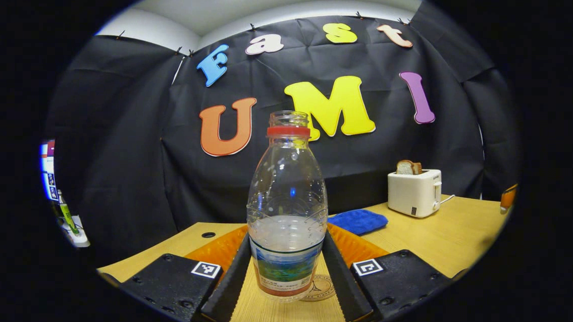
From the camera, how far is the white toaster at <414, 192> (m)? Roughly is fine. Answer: Depth: 0.36 m.
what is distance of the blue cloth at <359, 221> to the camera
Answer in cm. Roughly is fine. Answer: 40 cm or so.
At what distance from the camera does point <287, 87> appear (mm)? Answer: Depth: 618 mm.
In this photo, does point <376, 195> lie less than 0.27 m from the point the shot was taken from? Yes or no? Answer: No
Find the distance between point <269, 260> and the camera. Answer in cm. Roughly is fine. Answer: Depth: 9 cm.
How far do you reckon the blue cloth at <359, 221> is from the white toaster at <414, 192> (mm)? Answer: Close to 198 mm.
